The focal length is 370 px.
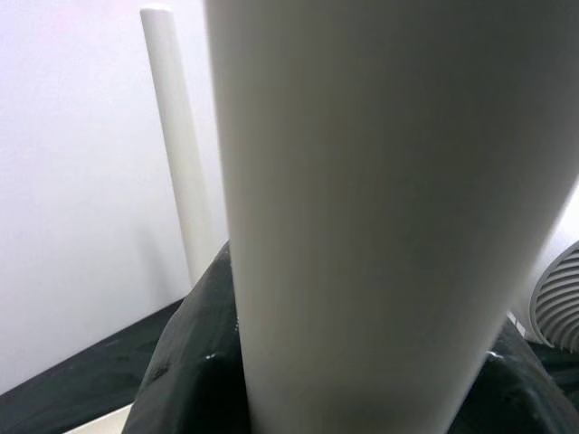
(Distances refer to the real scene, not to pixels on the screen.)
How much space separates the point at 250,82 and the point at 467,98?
0.088ft

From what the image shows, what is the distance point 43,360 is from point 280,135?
1.850 feet

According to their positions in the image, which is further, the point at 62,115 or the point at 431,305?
the point at 62,115

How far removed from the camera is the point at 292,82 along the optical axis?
0.045 metres

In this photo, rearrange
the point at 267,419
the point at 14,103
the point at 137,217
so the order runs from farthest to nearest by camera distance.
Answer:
the point at 137,217, the point at 14,103, the point at 267,419

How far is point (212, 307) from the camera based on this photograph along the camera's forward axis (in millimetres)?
66

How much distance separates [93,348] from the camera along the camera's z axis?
515 millimetres

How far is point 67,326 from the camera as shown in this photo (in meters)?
0.487

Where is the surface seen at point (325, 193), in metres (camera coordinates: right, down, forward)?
(0.004, -0.003, 0.049)

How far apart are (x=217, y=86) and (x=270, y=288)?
0.032 m

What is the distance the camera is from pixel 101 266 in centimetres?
50.8

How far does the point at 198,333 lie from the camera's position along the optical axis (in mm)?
63

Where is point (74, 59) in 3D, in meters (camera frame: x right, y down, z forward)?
(-0.260, -0.187, 0.433)

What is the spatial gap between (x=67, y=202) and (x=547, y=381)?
0.518 m

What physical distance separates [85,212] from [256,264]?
1.626 ft

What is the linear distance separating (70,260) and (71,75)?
23.1 cm

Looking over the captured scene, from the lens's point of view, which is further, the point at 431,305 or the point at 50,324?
the point at 50,324

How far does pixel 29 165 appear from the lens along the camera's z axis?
42.4 cm

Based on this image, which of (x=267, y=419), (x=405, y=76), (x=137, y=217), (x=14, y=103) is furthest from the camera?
(x=137, y=217)

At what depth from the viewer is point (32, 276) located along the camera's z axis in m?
0.447

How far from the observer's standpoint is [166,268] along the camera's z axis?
1.912ft

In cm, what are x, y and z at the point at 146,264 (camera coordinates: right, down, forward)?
(-22.3, 7.3, 55.6)

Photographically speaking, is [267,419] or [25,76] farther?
[25,76]
